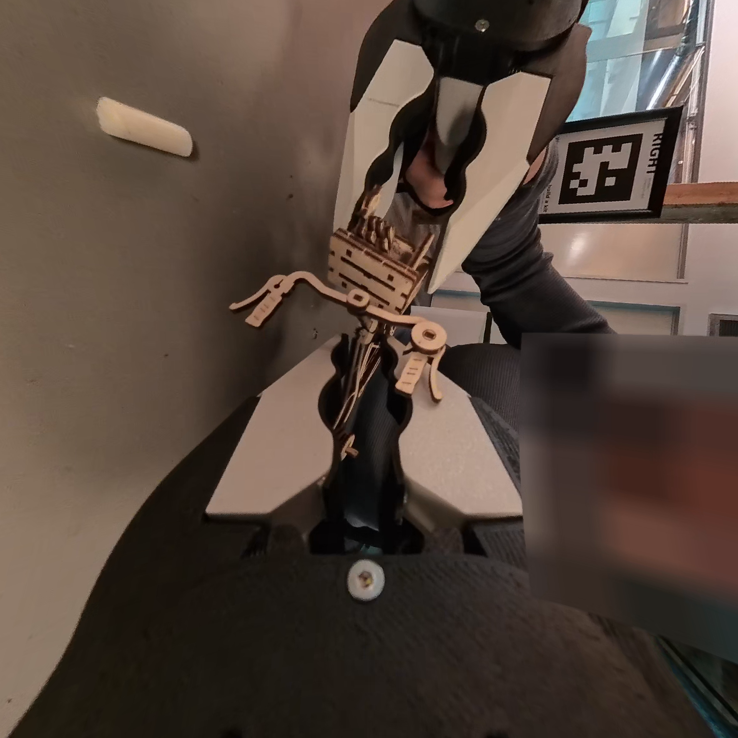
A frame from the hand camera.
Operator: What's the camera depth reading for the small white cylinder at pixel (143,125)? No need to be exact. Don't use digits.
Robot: ten centimetres
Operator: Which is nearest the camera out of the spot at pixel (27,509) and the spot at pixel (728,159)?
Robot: the spot at pixel (27,509)
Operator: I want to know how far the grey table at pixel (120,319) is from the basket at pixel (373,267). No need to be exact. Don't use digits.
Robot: ten centimetres
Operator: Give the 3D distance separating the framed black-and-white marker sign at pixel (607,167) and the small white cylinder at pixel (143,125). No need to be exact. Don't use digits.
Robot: one hundred two centimetres
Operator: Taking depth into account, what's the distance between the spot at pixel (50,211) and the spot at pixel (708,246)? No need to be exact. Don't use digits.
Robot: four hundred fifty-six centimetres
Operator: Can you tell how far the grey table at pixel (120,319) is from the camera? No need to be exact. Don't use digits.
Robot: eleven centimetres
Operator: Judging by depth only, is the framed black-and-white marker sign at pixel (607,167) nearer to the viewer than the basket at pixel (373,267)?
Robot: no
